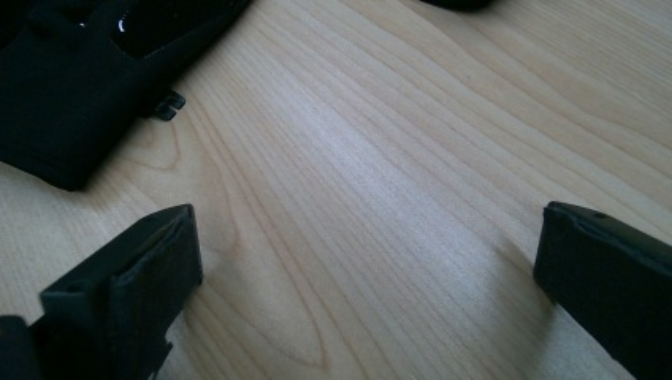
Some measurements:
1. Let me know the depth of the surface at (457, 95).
12.7 centimetres or so.
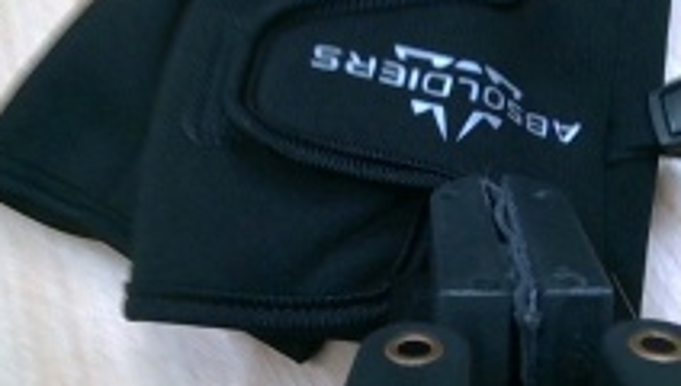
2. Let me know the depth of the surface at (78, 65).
16.2 centimetres or so.
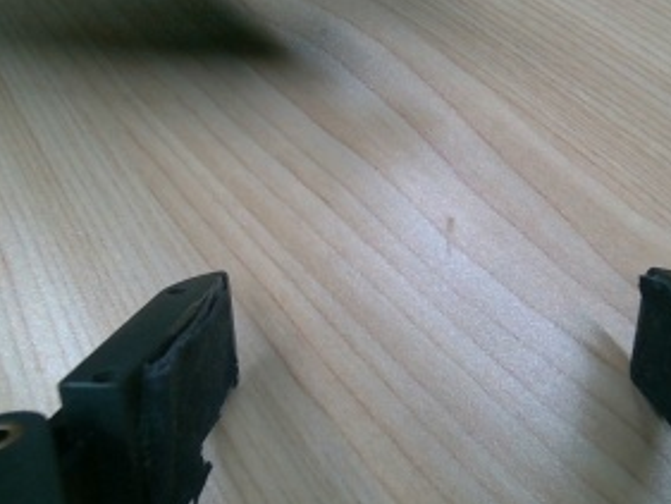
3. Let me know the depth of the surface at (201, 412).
7.5 centimetres or so.
